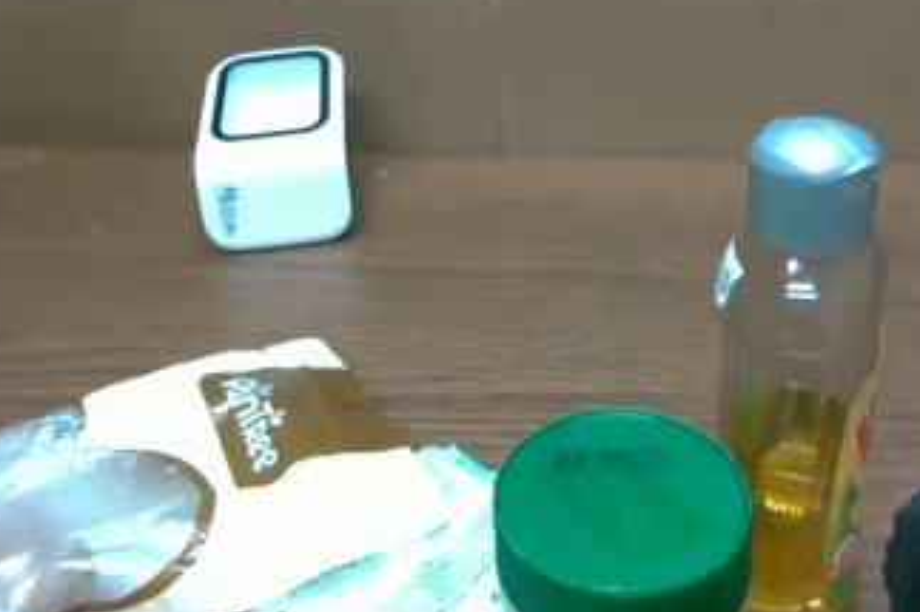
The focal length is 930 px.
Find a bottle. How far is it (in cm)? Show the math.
Position in the image: (801, 283)
Edge pixels: (722, 395), (873, 395)
Apparent span = 873 - 722 = 151 px
Real span ≈ 3.8 cm
Distance from the camera = focal length · real span / apparent span = 930 · 3.8 / 151 = 23.4 cm
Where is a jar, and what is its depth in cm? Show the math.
Position in the image: (622, 502)
Edge pixels: (497, 560), (750, 560)
Apparent span = 750 - 497 = 253 px
Real span ≈ 6.0 cm
Distance from the camera = focal length · real span / apparent span = 930 · 6.0 / 253 = 22.1 cm
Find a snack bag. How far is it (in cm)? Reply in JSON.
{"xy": [166, 499], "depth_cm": 32.2}
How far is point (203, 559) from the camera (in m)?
0.304
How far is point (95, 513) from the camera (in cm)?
31.9
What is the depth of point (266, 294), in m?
0.511
